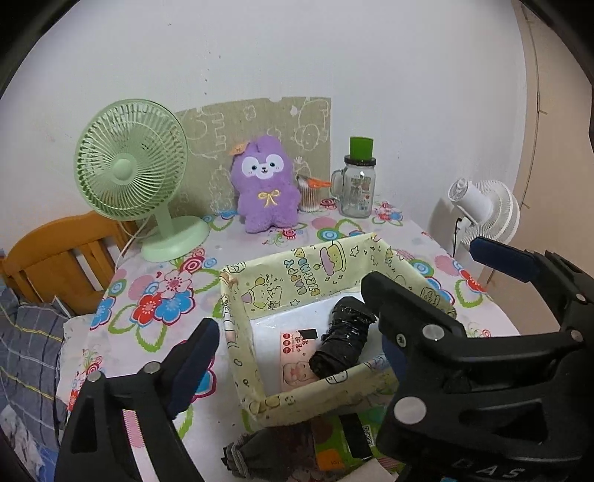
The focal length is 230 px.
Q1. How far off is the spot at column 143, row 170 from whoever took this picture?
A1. roughly 274 mm

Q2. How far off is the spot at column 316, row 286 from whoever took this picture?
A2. roughly 287 mm

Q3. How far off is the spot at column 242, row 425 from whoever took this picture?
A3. roughly 185 mm

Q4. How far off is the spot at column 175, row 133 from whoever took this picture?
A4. roughly 280 mm

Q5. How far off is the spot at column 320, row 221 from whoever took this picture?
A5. roughly 515 mm

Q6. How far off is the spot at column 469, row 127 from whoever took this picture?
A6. roughly 570 mm

